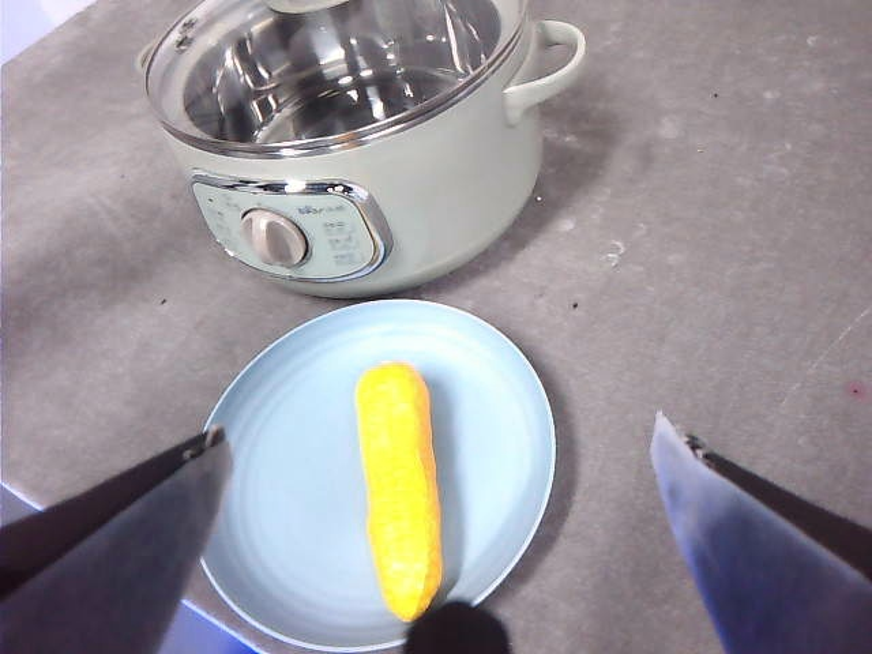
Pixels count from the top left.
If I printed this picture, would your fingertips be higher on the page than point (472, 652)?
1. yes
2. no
1.
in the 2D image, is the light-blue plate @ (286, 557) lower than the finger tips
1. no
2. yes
2.
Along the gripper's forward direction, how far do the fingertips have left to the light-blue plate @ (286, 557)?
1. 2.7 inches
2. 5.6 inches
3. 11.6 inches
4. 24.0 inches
2.
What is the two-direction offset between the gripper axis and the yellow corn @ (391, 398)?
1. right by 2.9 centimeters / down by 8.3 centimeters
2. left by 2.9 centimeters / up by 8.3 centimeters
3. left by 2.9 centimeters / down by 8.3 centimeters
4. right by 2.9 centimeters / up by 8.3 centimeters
3.
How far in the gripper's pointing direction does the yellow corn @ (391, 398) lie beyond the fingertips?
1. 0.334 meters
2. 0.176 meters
2.
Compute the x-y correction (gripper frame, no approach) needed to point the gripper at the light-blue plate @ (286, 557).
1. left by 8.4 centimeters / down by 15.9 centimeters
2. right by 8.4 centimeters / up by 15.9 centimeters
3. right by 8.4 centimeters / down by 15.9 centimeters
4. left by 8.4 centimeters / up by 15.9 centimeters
1.
